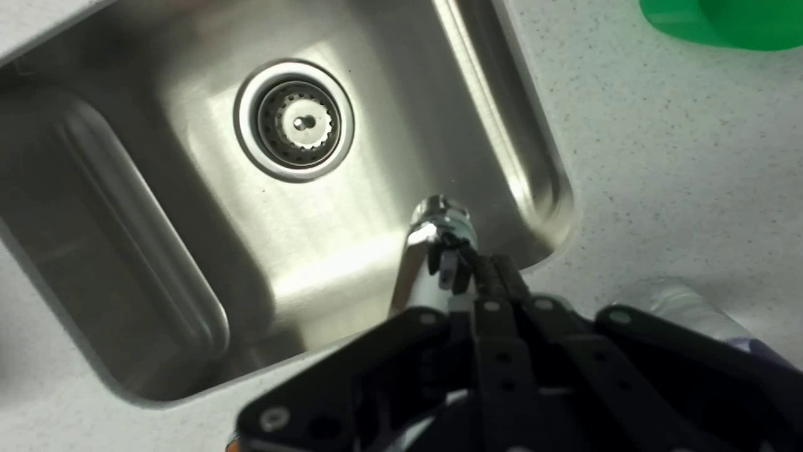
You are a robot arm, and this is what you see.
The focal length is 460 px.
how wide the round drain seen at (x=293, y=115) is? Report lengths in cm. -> A grasp on the round drain seen at (x=293, y=115) requires a jaw opening of about 11.7cm.
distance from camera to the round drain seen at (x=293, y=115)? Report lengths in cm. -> The estimated depth of the round drain seen at (x=293, y=115) from the camera is 46.3cm.
